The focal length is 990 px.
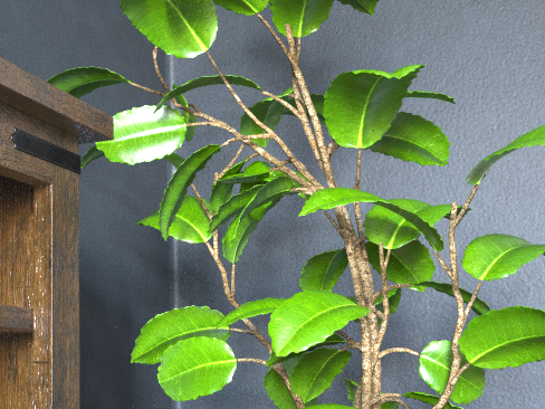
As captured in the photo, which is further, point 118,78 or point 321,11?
point 118,78

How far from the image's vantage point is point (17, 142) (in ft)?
4.68

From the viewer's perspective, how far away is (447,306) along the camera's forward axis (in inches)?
108

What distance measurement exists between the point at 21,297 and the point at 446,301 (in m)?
1.48

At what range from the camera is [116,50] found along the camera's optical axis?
2776 millimetres

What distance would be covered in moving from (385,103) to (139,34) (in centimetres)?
137

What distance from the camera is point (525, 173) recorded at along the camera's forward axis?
9.01 ft

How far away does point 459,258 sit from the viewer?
276 centimetres

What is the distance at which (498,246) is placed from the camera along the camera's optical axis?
1.77 m

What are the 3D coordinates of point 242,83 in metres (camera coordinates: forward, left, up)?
(1.85, 0.06, 0.23)

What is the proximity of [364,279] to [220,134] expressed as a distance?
135cm

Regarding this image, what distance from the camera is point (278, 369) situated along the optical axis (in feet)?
6.04

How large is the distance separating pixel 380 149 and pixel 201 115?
0.36 metres

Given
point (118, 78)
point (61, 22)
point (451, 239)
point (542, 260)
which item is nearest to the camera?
point (451, 239)

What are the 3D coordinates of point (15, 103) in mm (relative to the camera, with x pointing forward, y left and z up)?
(1406, 372, 147)

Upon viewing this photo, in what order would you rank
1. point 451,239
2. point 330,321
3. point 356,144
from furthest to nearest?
point 356,144 > point 451,239 > point 330,321

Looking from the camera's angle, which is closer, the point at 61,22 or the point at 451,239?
the point at 451,239

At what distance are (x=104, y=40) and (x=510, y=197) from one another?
1182 millimetres

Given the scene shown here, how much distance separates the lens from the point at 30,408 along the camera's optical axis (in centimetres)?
153

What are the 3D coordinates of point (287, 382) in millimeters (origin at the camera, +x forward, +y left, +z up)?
(1839, -27, -329)

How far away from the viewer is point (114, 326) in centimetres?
261

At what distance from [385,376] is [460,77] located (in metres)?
0.86

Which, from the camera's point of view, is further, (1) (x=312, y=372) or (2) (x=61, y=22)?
(2) (x=61, y=22)
